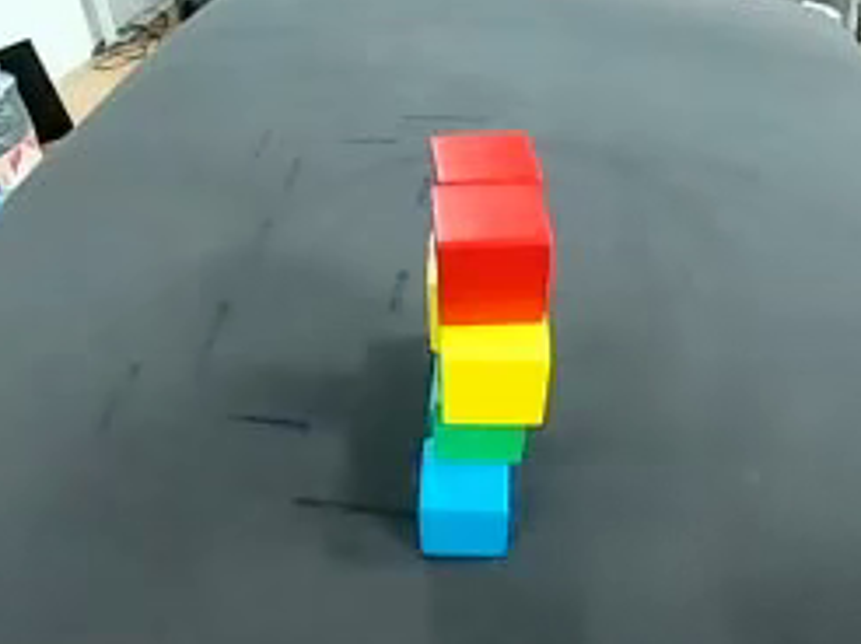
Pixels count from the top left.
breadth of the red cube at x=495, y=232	0.03 meters
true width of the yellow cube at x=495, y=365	0.03 meters
